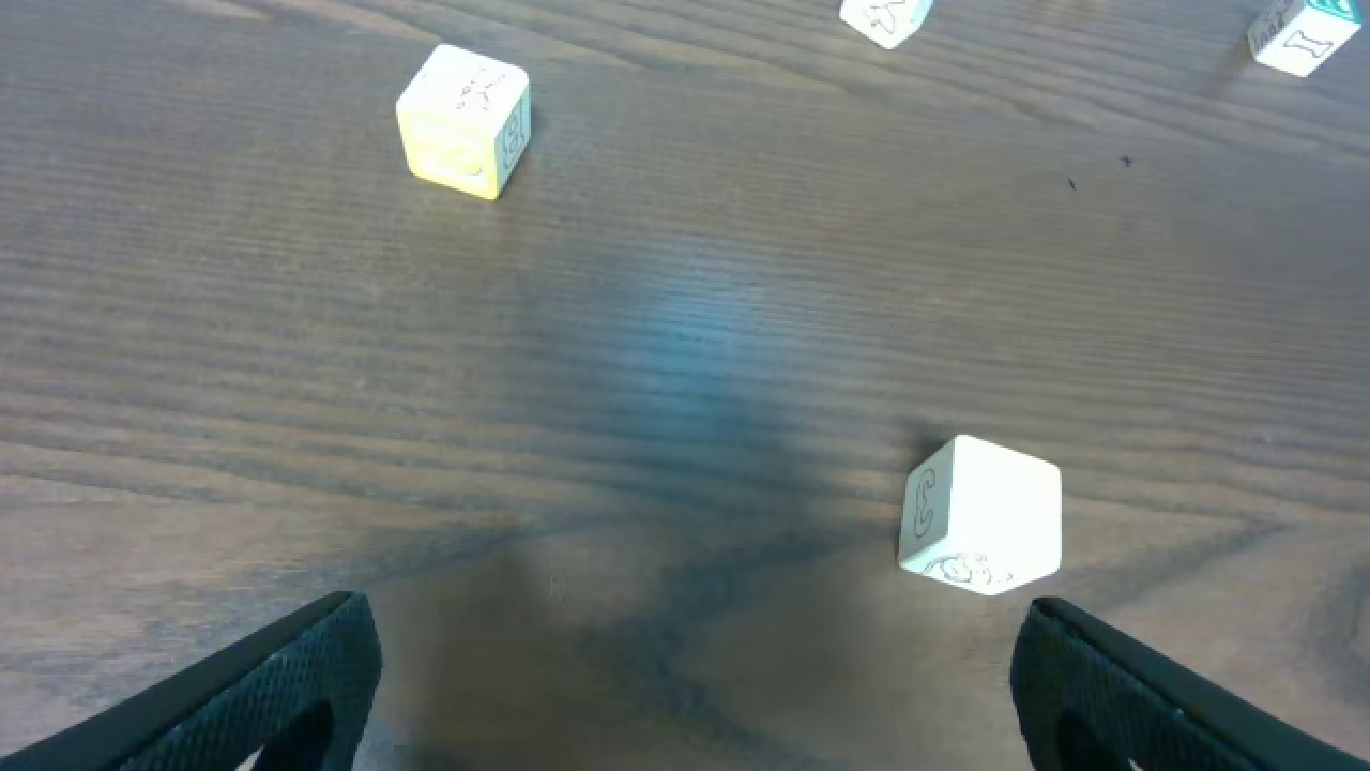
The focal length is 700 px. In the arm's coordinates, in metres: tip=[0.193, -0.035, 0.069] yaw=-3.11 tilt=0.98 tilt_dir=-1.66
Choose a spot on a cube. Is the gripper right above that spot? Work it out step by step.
Cube: pixel (981, 493)
Going straight down, the gripper lands at: (621, 694)
Gap right in the picture: about 0.083 m
Gap up in the picture: about 0.045 m
Picture right, in the arm's axes = (cos(yaw), sin(yaw)) = (cos(-3.11), sin(-3.11)) = (-1.000, -0.032)
Picture up, in the arm's axes = (-sin(yaw), cos(yaw)) = (0.032, -1.000)
Move = gap right * picture right + gap up * picture up = 0.083 * (-1.000, -0.032) + 0.045 * (0.032, -1.000) = (-0.082, -0.048) m
Goal = tip + move = (0.193, -0.035) + (-0.082, -0.048) = (0.111, -0.083) m
Length of the move = sqrt((-0.082)^2 + (-0.048)^2) = 0.095 m
Lined up (within 0.02 m)? 0.095 >= 0.02, so no
